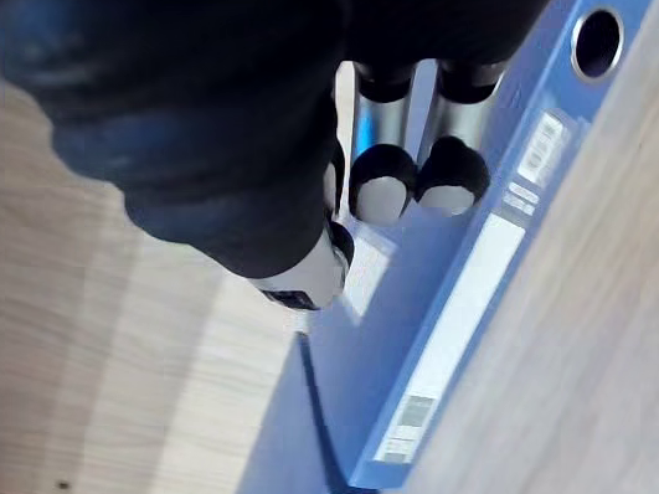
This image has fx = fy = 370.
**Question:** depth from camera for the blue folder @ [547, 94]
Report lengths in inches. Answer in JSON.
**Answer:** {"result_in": 6.3}

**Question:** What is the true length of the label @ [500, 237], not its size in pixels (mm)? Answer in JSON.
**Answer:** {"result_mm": 149}

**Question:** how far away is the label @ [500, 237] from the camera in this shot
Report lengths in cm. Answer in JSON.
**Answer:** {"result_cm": 17.9}

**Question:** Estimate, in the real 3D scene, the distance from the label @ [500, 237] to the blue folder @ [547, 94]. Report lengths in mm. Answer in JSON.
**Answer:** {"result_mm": 64}

